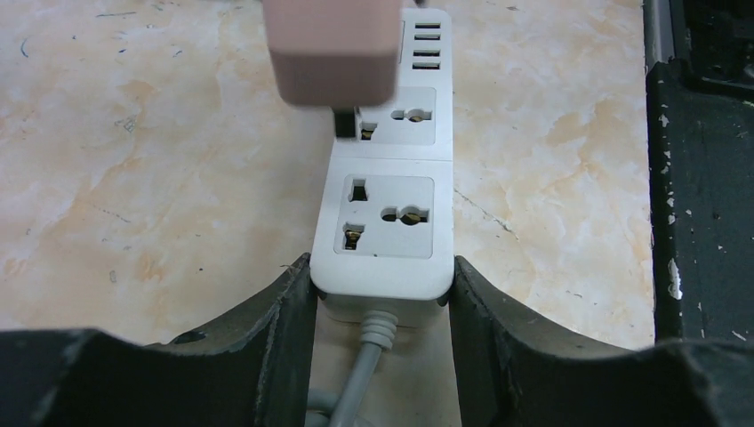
From the end effector fingertips to the white power strip @ [382, 227] it is 2.2 cm.
Distance from the fingertips to the plug @ [330, 49]: 9.4 cm.
